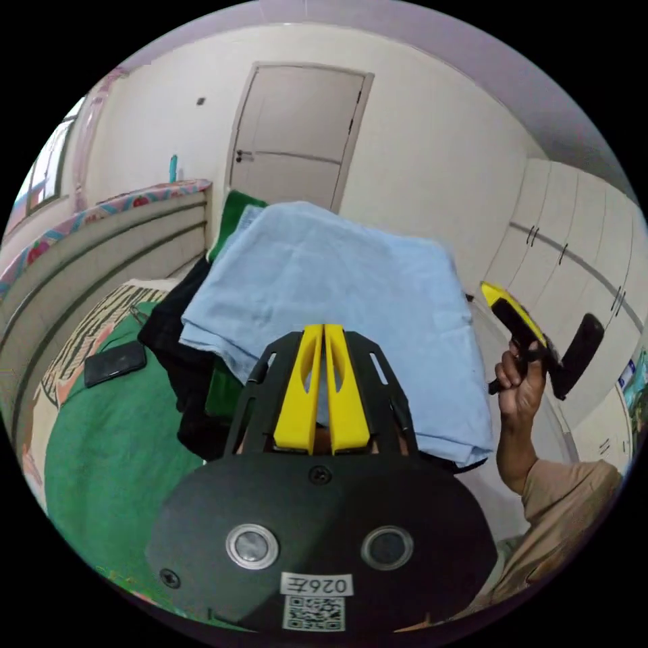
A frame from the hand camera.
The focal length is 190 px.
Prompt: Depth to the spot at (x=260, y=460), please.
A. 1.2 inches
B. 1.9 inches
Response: B.

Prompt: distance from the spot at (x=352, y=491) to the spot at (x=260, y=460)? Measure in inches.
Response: 1.1 inches

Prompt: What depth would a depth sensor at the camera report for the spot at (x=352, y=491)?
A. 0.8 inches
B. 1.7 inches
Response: B.

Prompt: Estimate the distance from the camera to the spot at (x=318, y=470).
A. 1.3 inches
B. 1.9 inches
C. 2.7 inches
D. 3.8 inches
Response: B.

